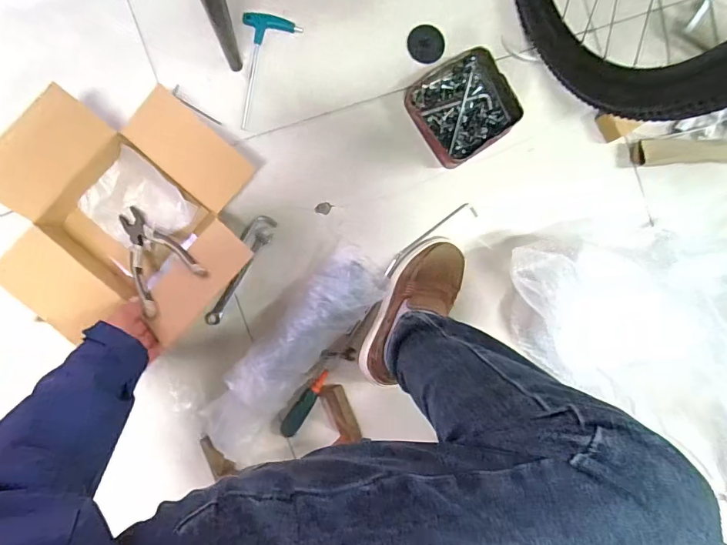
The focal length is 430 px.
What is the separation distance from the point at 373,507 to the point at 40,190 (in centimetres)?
64.6

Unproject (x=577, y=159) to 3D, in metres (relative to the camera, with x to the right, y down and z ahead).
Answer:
(0.398, -0.210, 0.805)

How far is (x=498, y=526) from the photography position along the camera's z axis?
27.3 cm

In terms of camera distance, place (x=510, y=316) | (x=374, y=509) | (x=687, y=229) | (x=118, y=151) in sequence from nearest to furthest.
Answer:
(x=374, y=509), (x=118, y=151), (x=510, y=316), (x=687, y=229)

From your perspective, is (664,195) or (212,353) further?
(664,195)

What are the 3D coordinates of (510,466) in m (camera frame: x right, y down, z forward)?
(0.101, 0.133, 0.296)

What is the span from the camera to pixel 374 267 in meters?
0.761

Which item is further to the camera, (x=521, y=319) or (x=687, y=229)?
(x=687, y=229)

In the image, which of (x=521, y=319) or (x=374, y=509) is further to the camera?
(x=521, y=319)

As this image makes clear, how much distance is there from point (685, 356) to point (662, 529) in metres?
0.365

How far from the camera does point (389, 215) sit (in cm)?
76.2

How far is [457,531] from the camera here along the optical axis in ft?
0.919

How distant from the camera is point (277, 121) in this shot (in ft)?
2.471

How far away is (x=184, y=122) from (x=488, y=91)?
50.5 centimetres

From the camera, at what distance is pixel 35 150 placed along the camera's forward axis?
1.971ft

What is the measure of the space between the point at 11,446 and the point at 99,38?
0.686 m

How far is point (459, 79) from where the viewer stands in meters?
0.752

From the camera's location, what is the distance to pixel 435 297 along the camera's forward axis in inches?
27.82

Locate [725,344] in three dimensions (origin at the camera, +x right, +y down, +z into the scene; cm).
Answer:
(43.1, 8.6, 51.4)

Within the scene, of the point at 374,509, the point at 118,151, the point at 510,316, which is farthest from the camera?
the point at 510,316

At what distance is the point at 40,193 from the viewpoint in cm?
63.5

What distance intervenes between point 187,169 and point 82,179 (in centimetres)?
16.2

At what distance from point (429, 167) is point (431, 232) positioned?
0.114 m
